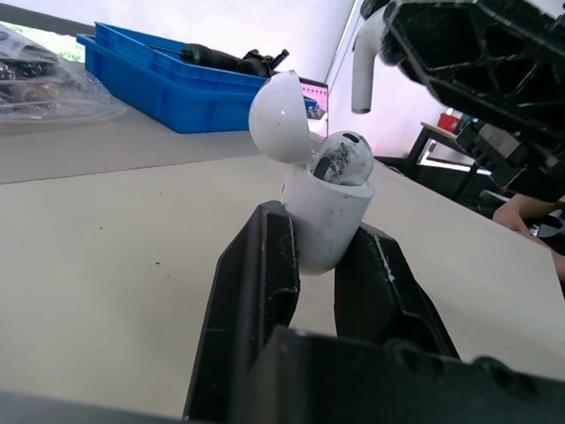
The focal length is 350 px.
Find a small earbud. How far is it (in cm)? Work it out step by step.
Pixel: (344, 162)
Endpoints: (321, 148), (371, 170)
Size in pixels = √((371 - 321)² + (170 - 148)²) = 55 px
Real size ≈ 1.2 cm
Depth = focal length · real size / size in pixels = 350 · 1.2 / 55 = 7.6 cm
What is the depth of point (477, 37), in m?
0.068
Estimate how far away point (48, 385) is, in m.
0.136
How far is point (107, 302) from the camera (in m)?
0.181
